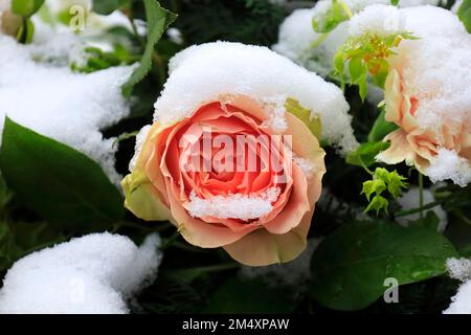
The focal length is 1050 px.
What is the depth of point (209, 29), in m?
0.556
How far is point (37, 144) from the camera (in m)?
0.470
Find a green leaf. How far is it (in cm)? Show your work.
Location: (374, 262)
Edges: (312, 280), (449, 242)
Size in pixels = √((449 − 312)² + (280 − 242)²) = 142 px
Physical size ≈ 6.3 cm
Distance from the camera = focal length × physical size / size in pixels = 1050 × 6.3 / 142 = 46.6 cm
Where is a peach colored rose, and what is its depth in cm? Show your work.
Location: (182, 185)
Edges: (136, 162), (314, 202)
Size in pixels = √((314 − 136)² + (202 − 162)²) = 182 px
Physical size ≈ 7.3 cm
Distance from the camera = focal length × physical size / size in pixels = 1050 × 7.3 / 182 = 42.1 cm
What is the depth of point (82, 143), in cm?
48.7
